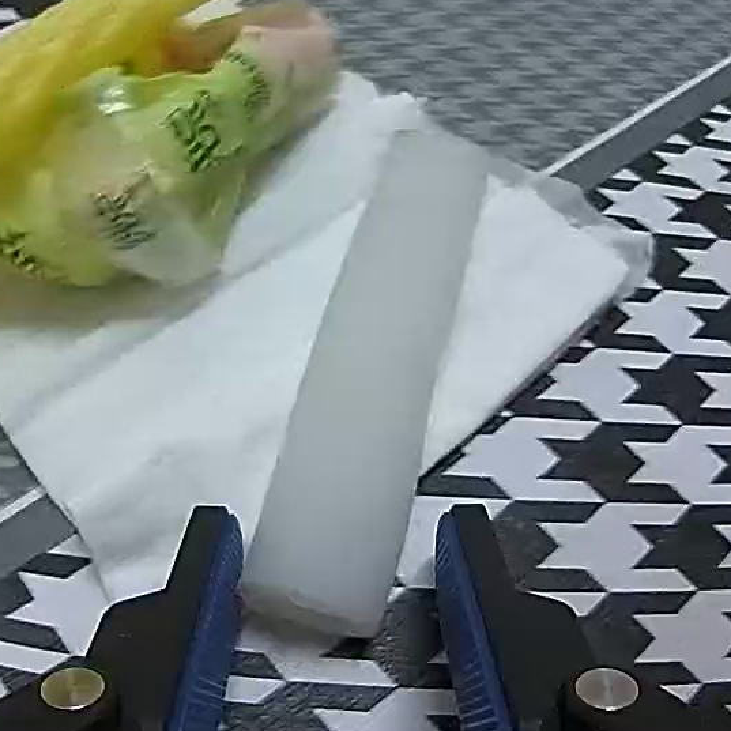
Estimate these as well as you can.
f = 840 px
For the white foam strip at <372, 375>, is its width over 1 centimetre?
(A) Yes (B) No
(A) Yes
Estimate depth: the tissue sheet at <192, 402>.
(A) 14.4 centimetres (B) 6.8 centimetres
(A) 14.4 centimetres
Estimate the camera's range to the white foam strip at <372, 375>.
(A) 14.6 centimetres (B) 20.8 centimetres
(A) 14.6 centimetres
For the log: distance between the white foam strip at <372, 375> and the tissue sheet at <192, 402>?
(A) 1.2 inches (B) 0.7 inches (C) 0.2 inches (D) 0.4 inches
(A) 1.2 inches
